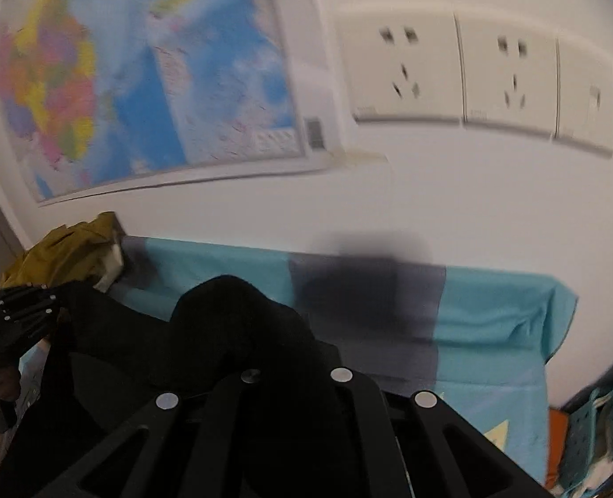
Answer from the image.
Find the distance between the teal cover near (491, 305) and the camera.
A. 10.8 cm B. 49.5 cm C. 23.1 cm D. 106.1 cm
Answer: C
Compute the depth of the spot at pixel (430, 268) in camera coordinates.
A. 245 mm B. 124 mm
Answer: A
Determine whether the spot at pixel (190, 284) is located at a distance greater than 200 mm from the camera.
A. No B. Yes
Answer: B
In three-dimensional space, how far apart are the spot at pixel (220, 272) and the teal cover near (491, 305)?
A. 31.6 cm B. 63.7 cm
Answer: A
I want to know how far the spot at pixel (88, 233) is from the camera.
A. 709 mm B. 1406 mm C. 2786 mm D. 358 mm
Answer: D
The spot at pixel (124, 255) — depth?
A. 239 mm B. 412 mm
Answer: B
